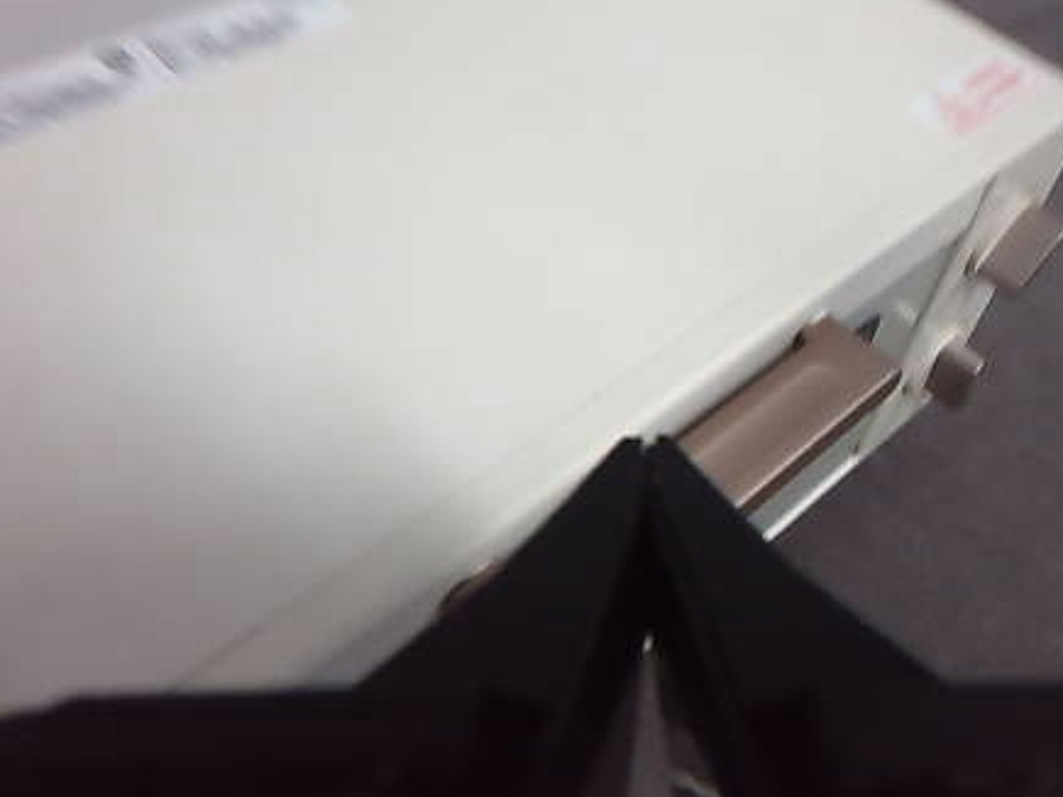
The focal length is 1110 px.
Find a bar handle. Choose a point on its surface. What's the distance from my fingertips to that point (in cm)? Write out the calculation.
Where the fingertips would meet: pixel (652, 517), depth ≈ 12.3 cm
Bar handle: pixel (788, 426), depth ≈ 28.6 cm
Forward = object depth − fingertip depth = 28.6 − 12.3 = 16.3 cm
Right of the fingertips ≈ 3.6 cm
Down from the fingertips ≈ 1.6 cm
Straight-line distance = √(forward² + right² + down²) = √(16.3² + 3.6² + 1.6²) = 16.8 cm
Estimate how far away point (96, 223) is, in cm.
28.6
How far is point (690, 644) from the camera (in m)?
0.092
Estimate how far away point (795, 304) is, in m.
0.297
